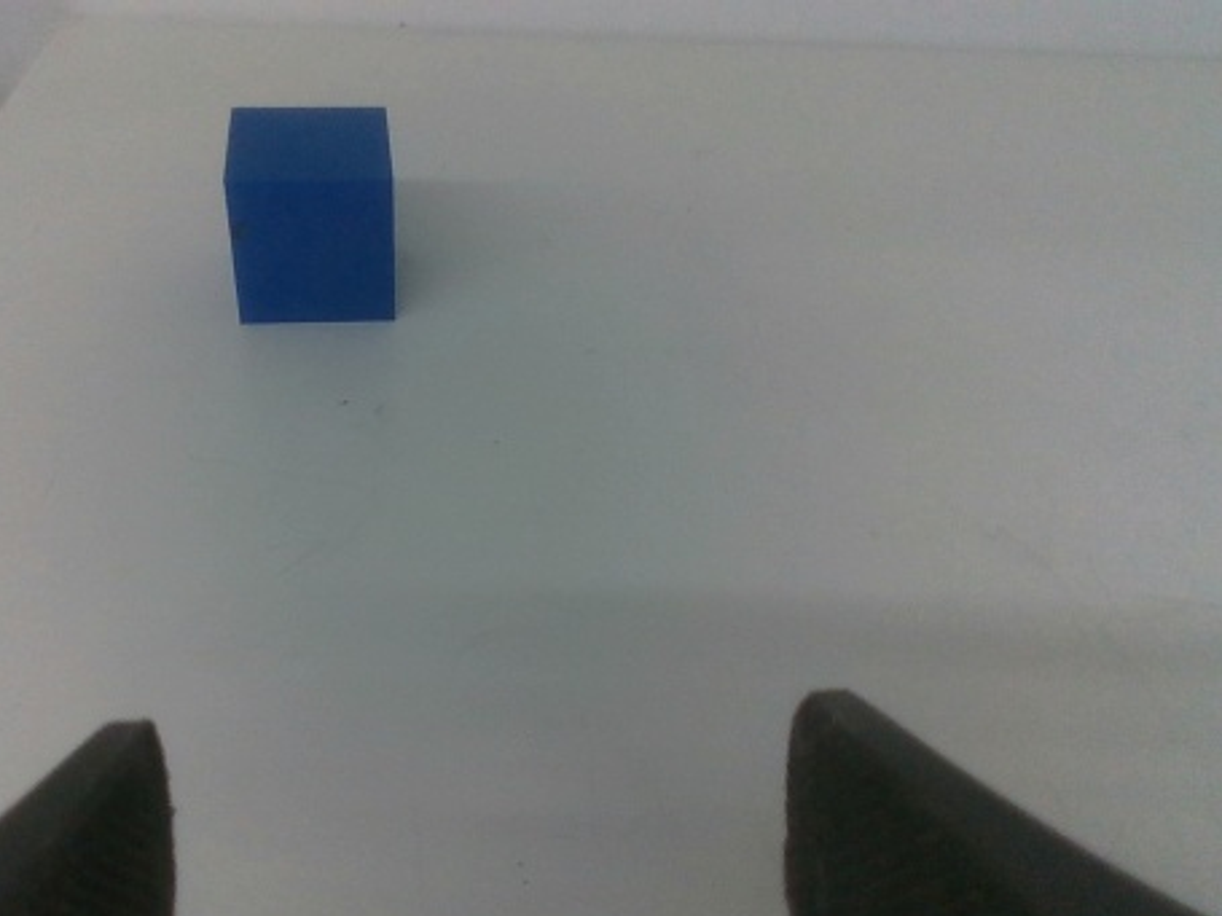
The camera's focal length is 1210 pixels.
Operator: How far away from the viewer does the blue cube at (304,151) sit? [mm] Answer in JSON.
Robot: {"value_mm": 374}
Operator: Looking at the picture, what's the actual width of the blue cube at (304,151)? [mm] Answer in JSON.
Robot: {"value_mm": 49}
